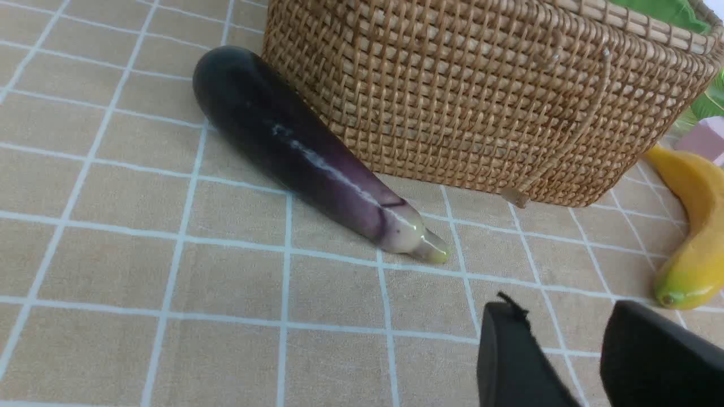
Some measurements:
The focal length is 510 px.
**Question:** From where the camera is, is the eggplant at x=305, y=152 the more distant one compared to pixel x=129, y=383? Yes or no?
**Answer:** yes

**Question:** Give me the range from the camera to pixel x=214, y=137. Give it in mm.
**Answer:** roughly 290 millimeters

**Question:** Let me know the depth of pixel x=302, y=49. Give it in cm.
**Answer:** roughly 27.1 centimeters

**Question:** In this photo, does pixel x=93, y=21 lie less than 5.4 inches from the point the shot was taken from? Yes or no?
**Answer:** no

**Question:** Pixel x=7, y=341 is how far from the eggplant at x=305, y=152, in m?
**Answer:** roughly 0.143 meters

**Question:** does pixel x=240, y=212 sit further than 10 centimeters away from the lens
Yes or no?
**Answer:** yes

